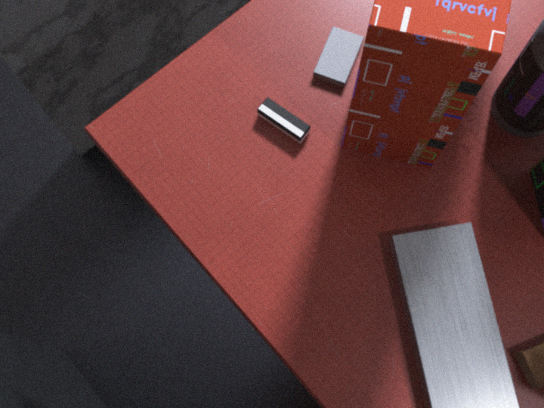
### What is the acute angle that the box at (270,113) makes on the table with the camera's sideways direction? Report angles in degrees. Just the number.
37

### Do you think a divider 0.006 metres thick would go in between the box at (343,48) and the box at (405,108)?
Yes.

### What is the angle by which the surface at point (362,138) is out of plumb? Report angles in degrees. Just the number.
0

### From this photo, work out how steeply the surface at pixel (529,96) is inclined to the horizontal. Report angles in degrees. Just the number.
90

